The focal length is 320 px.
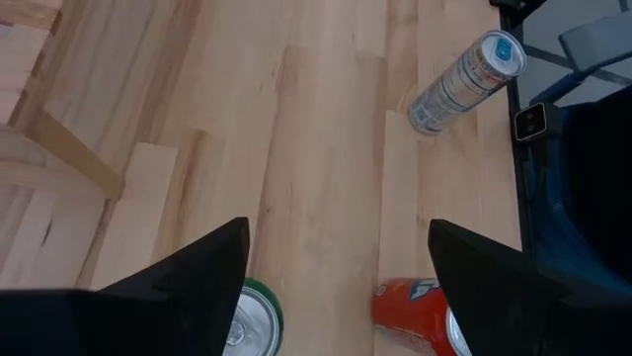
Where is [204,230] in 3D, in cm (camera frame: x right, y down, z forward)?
(-11.3, 4.9, 31.9)

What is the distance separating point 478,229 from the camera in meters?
0.398

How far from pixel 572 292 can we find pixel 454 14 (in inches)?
21.51

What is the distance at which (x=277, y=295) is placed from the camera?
0.319m

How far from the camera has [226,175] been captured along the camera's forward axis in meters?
0.340

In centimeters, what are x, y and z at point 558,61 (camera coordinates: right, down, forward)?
(140.4, -69.8, 184.8)

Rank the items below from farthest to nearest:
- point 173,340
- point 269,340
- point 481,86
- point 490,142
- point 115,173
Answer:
point 490,142 → point 481,86 → point 115,173 → point 269,340 → point 173,340

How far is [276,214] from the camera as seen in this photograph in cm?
34.1

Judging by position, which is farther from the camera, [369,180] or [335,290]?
[369,180]

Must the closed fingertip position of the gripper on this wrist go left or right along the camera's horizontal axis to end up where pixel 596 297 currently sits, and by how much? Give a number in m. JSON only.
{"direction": "right", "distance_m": 0.042}

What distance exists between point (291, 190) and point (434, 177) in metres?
0.184

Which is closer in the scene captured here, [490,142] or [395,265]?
[395,265]

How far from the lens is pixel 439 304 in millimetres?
239

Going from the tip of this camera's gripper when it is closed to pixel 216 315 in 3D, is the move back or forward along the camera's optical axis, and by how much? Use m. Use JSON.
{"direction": "back", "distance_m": 0.031}

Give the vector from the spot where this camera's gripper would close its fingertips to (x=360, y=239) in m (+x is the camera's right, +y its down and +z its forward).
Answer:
(0.037, 0.046, 0.247)

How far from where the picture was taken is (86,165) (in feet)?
0.768

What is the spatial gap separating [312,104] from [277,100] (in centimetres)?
4.2

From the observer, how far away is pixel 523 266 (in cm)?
7.2

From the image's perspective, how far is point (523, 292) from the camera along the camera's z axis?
2.62 inches

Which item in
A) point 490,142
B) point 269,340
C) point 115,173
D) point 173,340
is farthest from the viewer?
point 490,142

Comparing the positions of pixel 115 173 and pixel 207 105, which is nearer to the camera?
pixel 115 173

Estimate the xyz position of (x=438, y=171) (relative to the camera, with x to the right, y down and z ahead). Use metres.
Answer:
(0.154, -0.012, 0.407)

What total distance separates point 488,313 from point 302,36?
16.02 inches

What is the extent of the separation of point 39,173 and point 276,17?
310mm

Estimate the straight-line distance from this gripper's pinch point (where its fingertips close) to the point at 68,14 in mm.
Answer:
205

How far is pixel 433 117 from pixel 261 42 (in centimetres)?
23.0

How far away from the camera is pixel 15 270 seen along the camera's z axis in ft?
0.892
